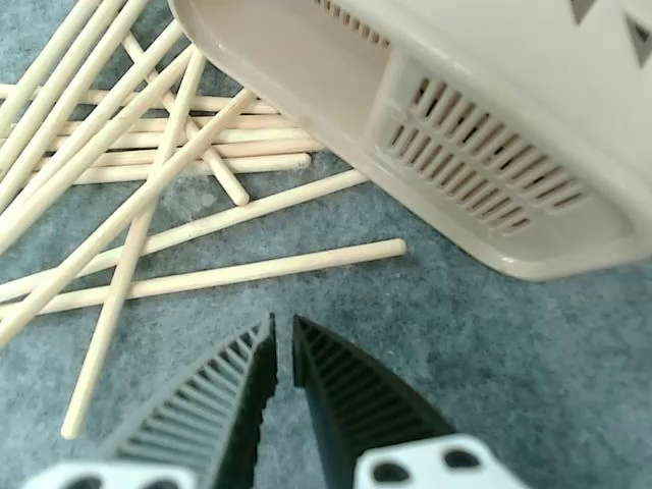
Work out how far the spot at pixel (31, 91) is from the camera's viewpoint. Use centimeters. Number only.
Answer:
17.4
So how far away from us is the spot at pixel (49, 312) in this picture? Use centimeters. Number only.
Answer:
15.3
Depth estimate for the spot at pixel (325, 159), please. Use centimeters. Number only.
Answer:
16.6
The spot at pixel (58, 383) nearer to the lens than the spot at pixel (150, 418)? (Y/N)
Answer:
N
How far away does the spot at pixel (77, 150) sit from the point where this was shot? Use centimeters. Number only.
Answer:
16.7
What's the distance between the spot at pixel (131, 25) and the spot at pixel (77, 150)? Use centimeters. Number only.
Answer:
5.8
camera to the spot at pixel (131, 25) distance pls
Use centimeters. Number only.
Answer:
18.5
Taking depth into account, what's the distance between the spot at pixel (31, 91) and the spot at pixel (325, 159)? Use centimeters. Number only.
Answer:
11.5
